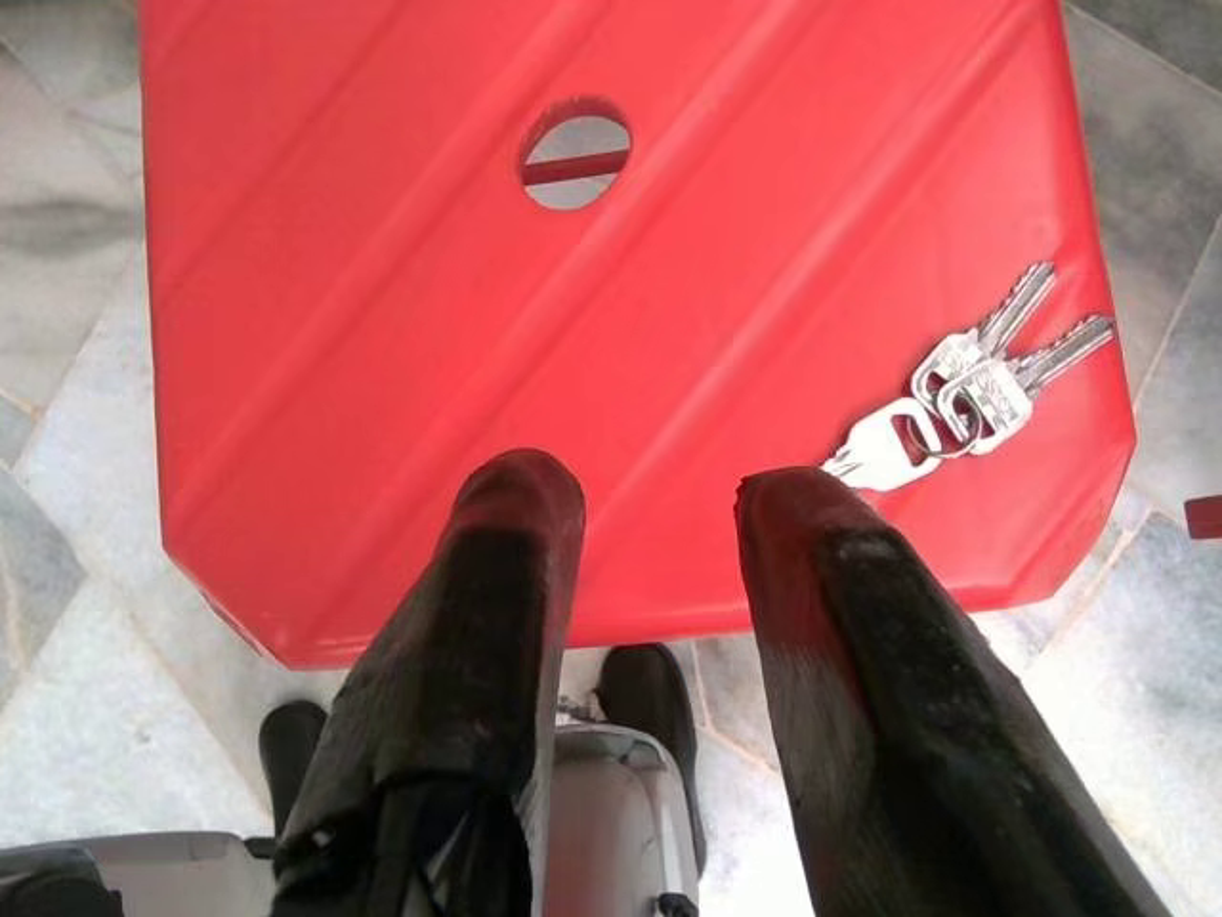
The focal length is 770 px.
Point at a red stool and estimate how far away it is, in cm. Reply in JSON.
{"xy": [382, 346], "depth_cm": 20.9}
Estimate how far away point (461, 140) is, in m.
0.212
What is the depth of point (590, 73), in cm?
20.8
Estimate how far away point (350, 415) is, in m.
0.208
